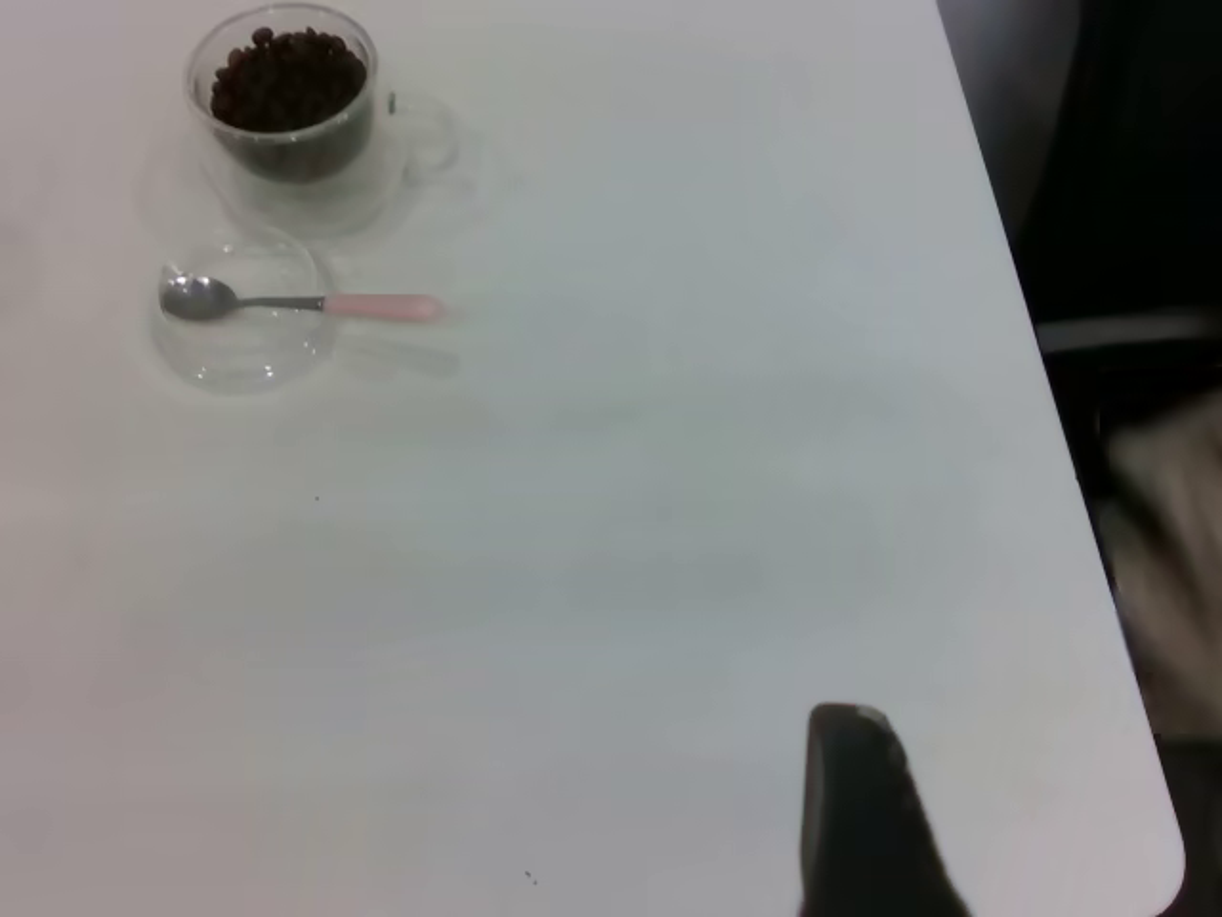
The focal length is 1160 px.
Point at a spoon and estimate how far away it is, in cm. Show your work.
Pixel: (188, 297)
Edges: (159, 294), (433, 318)
Span in the image = sqrt((433 - 159)^2 + (318 - 294)^2) = 275 px
Actual span: about 13.0 cm
Depth = focal length * actual span / span in the image = 1160 * 13.0 / 275 = 54.8 cm
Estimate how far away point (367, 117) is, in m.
0.560
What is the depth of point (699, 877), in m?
0.440
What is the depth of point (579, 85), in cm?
62.8
